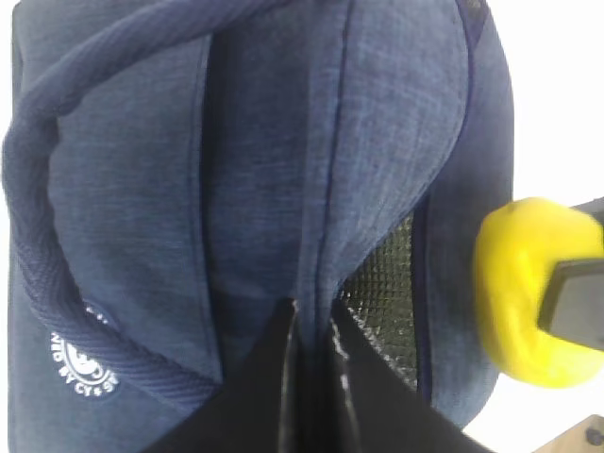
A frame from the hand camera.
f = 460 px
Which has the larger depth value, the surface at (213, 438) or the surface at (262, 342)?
The surface at (262, 342)
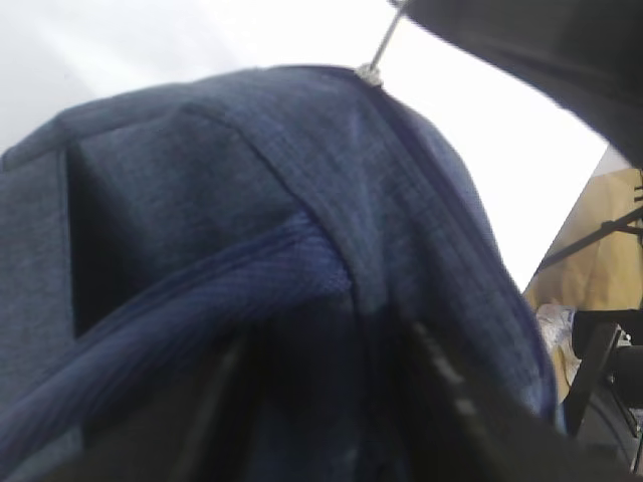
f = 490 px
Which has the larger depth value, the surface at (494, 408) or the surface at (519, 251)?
The surface at (519, 251)
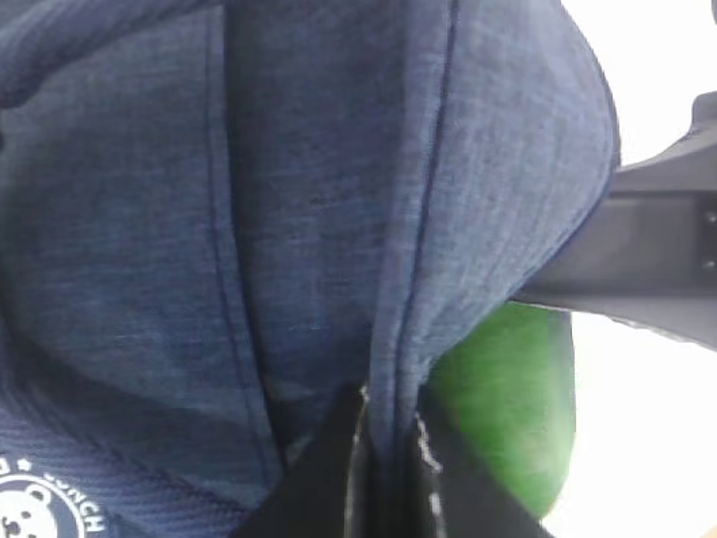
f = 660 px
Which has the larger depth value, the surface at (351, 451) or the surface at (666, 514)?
The surface at (666, 514)
